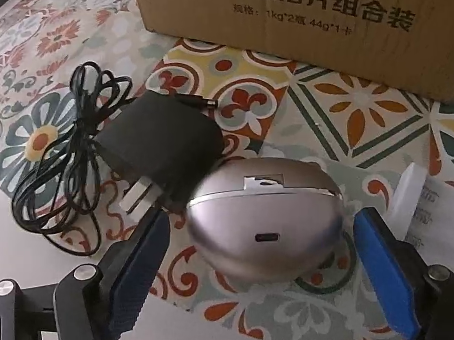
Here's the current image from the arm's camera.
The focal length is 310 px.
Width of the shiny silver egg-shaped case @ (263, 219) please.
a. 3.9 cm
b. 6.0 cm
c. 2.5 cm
b.
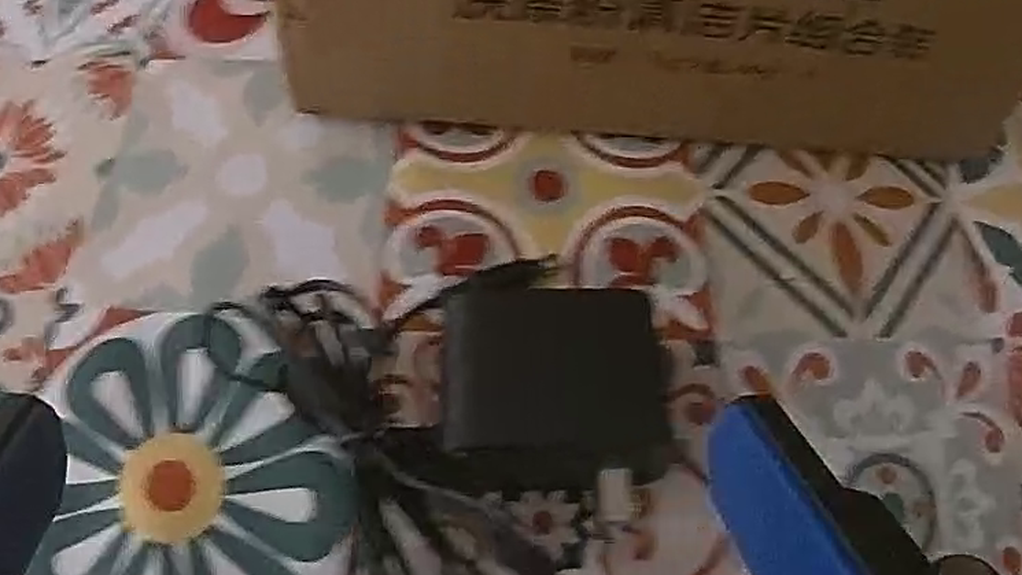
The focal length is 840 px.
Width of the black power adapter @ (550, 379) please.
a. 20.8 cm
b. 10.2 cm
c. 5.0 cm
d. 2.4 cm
c.
